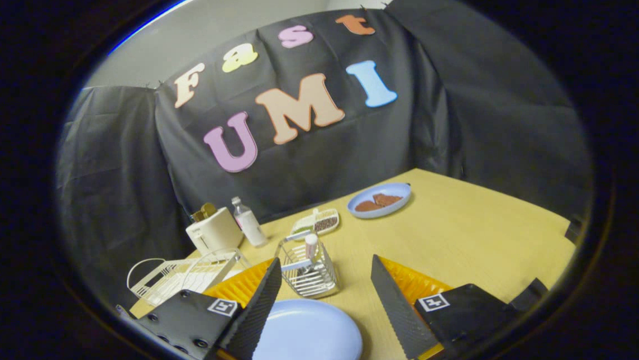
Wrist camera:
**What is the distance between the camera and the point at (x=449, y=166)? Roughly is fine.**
707 mm

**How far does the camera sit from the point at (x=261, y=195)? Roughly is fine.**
918 mm

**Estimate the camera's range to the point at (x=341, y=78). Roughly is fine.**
750 mm

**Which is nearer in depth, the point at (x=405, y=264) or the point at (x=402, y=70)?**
the point at (x=405, y=264)

